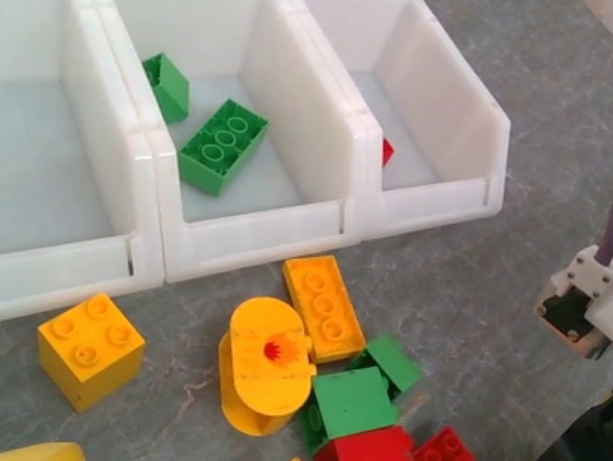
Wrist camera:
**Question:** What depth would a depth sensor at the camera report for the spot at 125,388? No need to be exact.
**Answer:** 0.30 m.

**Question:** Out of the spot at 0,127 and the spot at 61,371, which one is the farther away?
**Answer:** The spot at 0,127.

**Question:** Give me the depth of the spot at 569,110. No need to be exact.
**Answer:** 0.59 m.

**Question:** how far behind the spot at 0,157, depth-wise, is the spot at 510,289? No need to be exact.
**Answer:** 0.07 m.

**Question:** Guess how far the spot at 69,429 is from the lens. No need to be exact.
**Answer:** 0.28 m.

